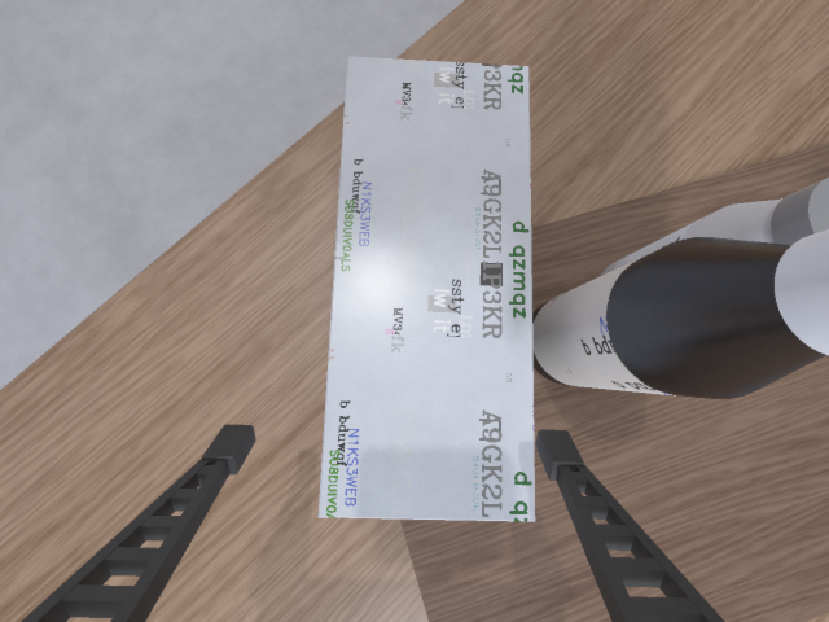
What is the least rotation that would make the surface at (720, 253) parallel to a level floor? 67°
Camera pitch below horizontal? 81°
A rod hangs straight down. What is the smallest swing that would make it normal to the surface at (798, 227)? 90°
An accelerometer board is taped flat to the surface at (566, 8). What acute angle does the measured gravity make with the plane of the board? 90°
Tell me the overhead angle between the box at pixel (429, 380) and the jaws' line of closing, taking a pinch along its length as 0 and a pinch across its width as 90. 89°
